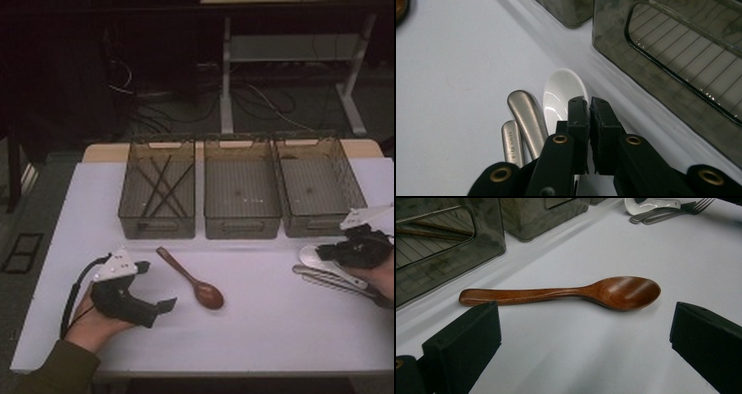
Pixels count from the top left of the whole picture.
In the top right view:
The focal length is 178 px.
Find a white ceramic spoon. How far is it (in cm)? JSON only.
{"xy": [559, 95], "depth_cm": 11.8}
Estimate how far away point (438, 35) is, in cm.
17.3
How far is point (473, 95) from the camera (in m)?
0.140
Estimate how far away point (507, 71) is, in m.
0.147
